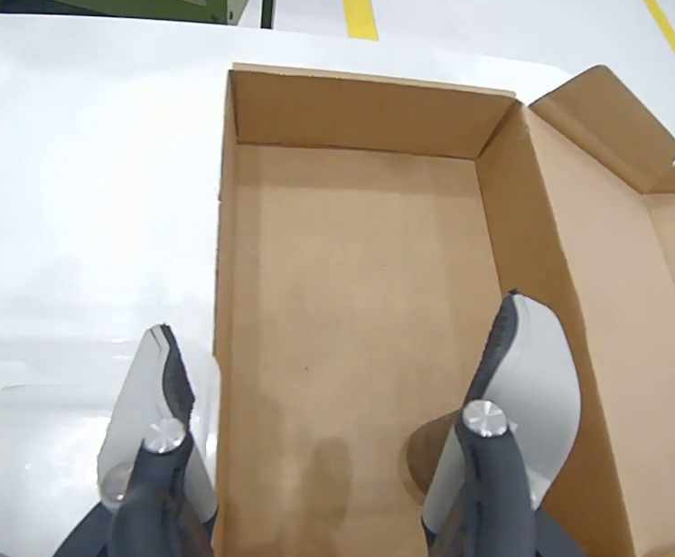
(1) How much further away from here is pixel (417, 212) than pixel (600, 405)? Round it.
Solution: 12cm
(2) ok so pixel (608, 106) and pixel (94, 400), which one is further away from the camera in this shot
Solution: pixel (608, 106)
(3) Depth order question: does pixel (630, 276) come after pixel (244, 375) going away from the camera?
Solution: yes
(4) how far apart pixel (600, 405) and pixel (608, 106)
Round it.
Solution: 24cm
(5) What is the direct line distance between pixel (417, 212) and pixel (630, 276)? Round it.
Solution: 17cm
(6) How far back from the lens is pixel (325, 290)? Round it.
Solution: 31cm
